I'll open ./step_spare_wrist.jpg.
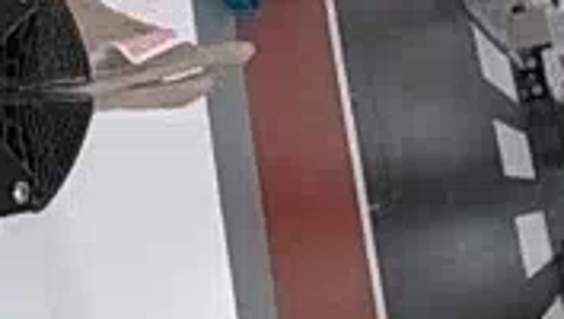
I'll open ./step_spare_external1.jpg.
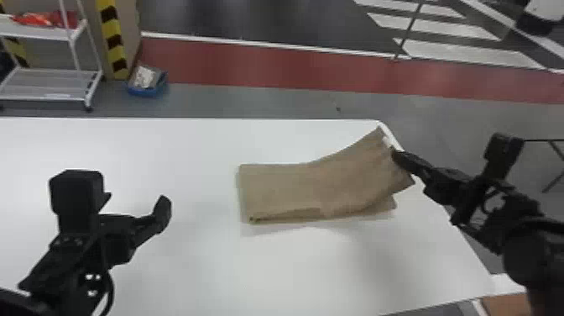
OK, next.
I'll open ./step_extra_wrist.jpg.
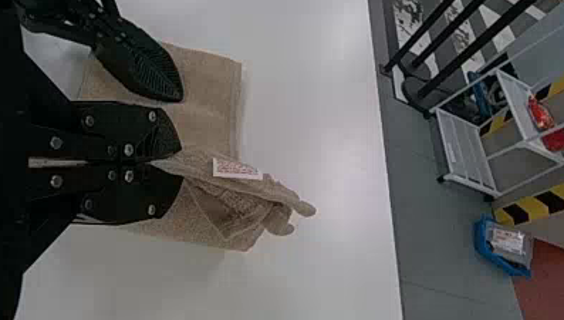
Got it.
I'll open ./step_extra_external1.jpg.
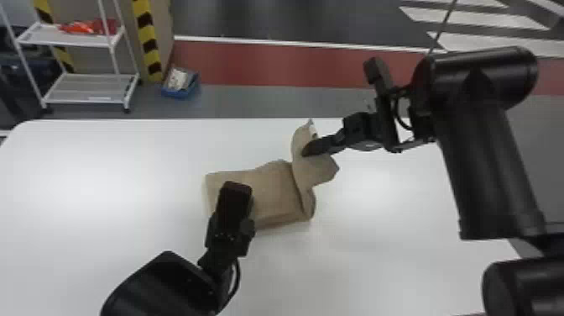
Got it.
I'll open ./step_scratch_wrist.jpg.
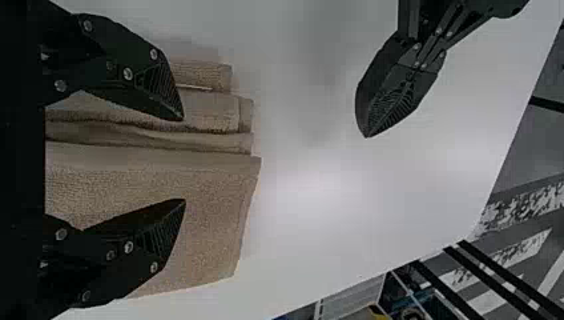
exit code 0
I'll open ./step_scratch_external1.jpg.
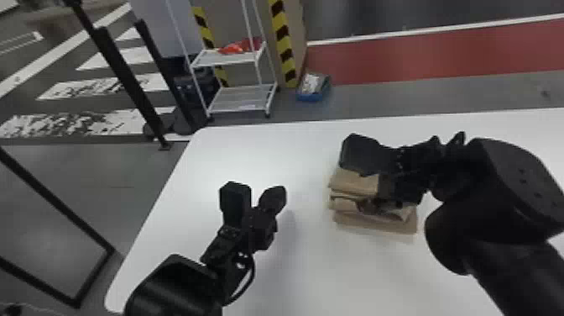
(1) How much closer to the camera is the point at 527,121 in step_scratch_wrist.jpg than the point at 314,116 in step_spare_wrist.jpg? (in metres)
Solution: 0.74 m
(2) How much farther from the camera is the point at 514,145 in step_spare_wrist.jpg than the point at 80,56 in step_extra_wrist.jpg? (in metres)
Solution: 6.80 m
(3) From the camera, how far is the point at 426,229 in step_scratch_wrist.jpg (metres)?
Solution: 0.51 m
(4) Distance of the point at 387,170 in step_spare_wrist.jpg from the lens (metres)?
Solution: 3.48 m
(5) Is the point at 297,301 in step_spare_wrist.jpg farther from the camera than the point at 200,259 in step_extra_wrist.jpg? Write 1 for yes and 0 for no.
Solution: 1
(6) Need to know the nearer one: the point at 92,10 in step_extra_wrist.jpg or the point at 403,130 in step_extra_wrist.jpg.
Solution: the point at 92,10 in step_extra_wrist.jpg
